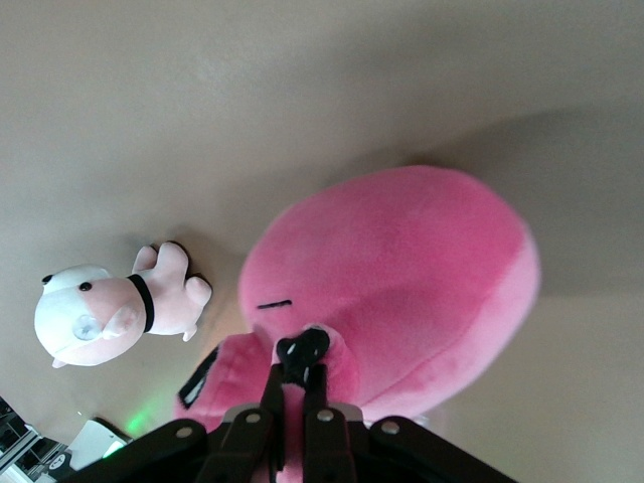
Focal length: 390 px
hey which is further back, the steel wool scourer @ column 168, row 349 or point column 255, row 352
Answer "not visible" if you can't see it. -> not visible
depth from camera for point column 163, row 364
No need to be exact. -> 71 centimeters
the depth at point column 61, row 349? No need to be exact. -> 40 centimeters
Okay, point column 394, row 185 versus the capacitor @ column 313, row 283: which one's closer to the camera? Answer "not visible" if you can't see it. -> not visible
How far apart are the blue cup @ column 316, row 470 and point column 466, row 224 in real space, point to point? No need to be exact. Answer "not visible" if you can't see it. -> not visible
